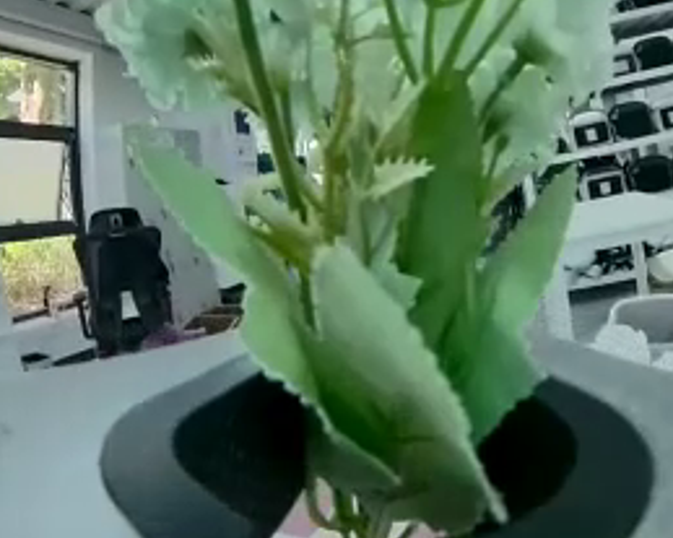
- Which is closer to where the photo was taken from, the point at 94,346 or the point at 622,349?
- the point at 622,349
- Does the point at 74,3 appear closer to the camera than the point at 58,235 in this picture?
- yes
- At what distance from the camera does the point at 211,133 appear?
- 4.31 meters
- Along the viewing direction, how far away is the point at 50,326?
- 2.74 meters
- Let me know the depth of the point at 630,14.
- 1.77 meters
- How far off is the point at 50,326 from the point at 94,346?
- 0.40 meters
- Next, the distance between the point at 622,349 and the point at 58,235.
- 3.93 meters
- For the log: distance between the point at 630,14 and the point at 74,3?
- 4.31 meters
